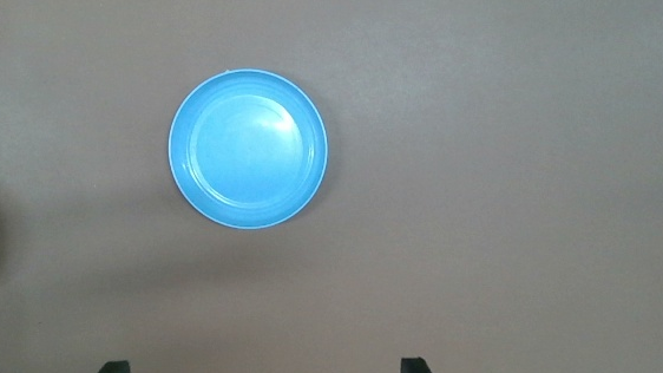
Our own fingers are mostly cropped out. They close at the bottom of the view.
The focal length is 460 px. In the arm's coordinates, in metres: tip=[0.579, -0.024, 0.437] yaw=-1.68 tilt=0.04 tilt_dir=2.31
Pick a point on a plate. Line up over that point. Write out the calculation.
Plate: pixel (248, 139)
Going straight down, the gripper lands at: (293, 199)
Offset right in the image ≈ -0.057 m
Offset up in the image ≈ 0.075 m
Image right, in the arm's axes = (cos(yaw), sin(yaw)) = (cos(-1.68), sin(-1.68)) = (-0.109, -0.994)
Image up, in the arm's axes = (-sin(yaw), cos(yaw)) = (0.994, -0.109)
Move = offset right × image right + offset up × image up = -0.057 × (-0.109, -0.994) + 0.075 × (0.994, -0.109) = (0.081, 0.048) m
New position = tip + move = (0.579, -0.024) + (0.081, 0.048) = (0.660, 0.024) m
Length of the move = √(0.081² + 0.048²) = 0.094 m
Lined up to begin with (within 0.02 m)? 0.094 ≥ 0.02, so no
